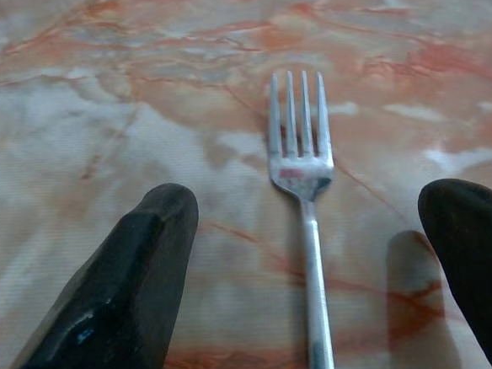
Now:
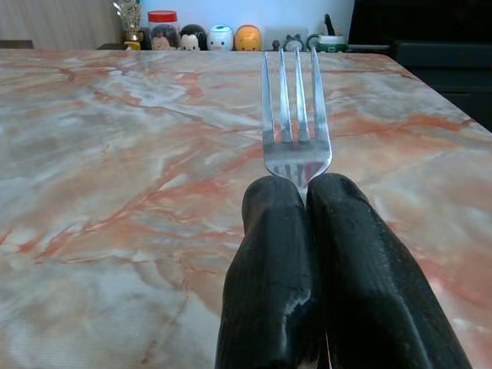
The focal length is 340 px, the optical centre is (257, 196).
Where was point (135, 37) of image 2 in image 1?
out of view
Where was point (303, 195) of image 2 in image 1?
moved
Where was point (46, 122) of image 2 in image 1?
out of view
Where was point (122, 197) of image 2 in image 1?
[51, 14]
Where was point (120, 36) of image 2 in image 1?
out of view
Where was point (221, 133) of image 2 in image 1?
out of view
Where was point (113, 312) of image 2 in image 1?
[45, 132]
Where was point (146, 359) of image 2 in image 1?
[87, 174]
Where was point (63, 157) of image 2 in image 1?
out of view
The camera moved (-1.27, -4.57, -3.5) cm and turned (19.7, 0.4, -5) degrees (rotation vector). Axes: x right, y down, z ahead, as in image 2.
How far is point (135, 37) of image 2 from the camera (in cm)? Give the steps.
Match in image 1: out of view, so can't triangulate
Depth by eye ≈ 111.8 cm
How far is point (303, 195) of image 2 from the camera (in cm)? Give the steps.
Match in image 1: it moved, so can't triangulate
Depth by eye ≈ 10.6 cm
